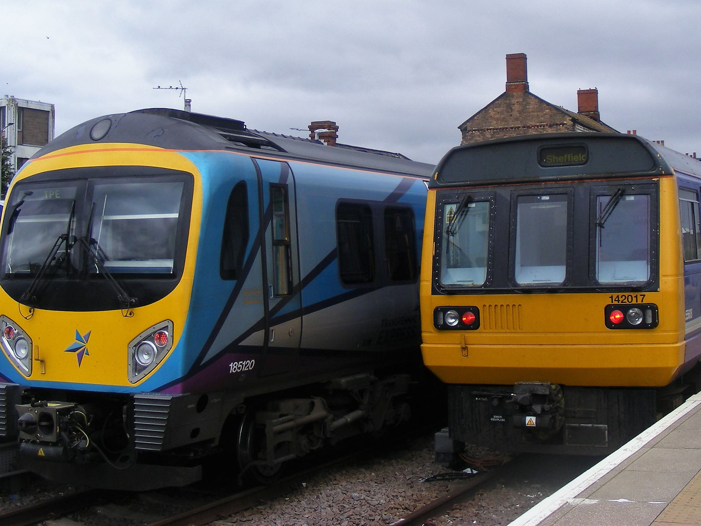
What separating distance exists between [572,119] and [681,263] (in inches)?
1167

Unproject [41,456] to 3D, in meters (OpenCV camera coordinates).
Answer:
(-2.42, 1.52, 6.53)

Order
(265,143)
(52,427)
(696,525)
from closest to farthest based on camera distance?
(696,525) < (52,427) < (265,143)

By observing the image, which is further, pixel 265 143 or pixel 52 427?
pixel 265 143

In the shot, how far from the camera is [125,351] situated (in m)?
6.42

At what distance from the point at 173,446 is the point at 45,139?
3859 cm

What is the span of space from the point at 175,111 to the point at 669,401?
5111 millimetres

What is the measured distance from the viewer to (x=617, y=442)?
6945 mm

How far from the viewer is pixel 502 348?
7082mm

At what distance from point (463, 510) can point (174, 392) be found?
2.65m

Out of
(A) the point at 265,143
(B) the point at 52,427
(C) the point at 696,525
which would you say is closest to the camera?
(C) the point at 696,525

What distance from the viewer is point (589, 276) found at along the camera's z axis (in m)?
6.80

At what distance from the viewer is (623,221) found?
22.3 ft

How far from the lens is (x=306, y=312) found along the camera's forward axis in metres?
7.66

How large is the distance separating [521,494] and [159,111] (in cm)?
467

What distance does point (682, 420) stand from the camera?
6930 millimetres

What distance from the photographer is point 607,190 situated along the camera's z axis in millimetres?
6883

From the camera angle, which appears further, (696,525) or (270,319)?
(270,319)

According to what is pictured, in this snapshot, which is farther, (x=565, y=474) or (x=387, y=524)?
(x=565, y=474)

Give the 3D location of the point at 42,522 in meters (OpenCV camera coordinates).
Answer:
(-2.50, 2.11, 6.78)

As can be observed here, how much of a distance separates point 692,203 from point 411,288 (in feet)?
10.6

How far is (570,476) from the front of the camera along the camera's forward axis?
7922 mm

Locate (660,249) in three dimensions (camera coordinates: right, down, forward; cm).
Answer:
(245, -10, 659)
